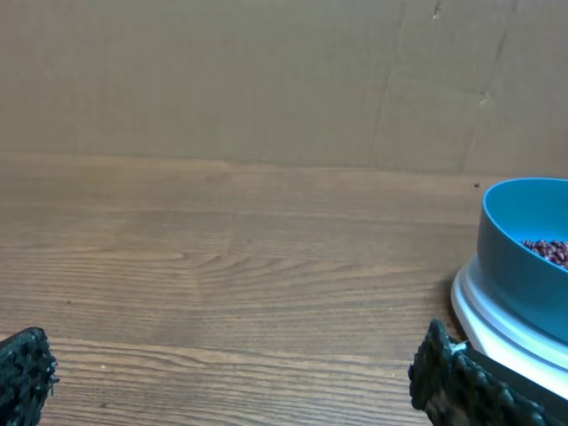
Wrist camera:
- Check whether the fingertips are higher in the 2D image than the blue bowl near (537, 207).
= no
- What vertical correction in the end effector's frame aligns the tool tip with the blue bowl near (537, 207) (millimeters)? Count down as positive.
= 74
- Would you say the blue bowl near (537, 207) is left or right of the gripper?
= right
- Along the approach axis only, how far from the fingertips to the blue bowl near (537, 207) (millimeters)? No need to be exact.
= 242
